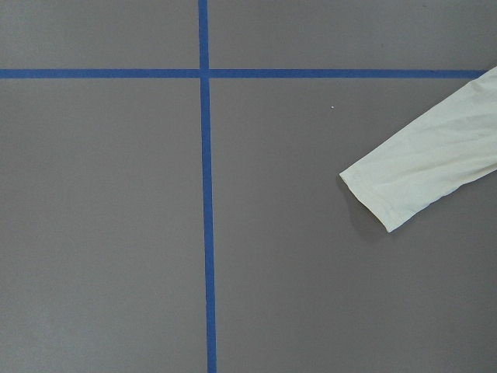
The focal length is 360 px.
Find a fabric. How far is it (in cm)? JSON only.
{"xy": [444, 151], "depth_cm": 42.1}
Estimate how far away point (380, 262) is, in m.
0.419
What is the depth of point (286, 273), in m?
0.409
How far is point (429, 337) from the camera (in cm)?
42.4
